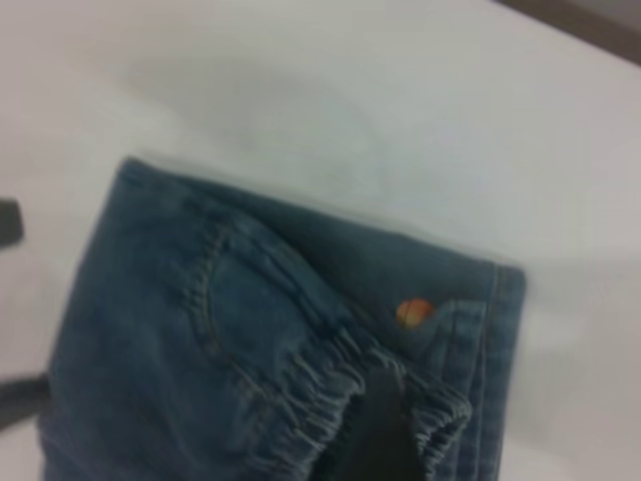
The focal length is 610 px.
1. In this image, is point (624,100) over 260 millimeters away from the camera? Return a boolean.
true
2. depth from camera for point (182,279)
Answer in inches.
Roughly 15.7 inches from the viewpoint.
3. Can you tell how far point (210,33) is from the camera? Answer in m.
It's about 0.424 meters away.
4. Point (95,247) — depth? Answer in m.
It's 0.425 meters away.
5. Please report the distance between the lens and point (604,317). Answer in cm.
I'd say 34.7 centimeters.
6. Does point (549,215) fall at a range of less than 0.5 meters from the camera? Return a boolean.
true
